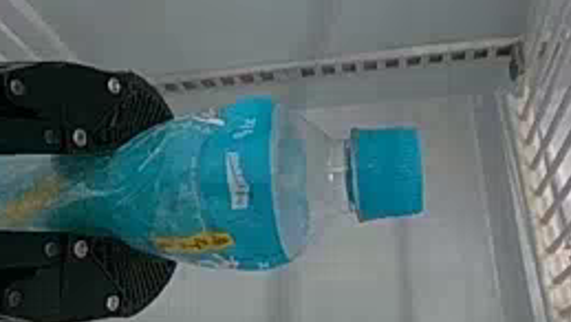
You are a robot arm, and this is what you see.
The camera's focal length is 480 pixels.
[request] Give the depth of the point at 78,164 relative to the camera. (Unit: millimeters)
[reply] It's roughly 139 mm from the lens.
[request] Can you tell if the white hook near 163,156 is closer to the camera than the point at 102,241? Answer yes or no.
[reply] The camera can't see the white hook from here.
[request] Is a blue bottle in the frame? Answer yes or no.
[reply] Yes.
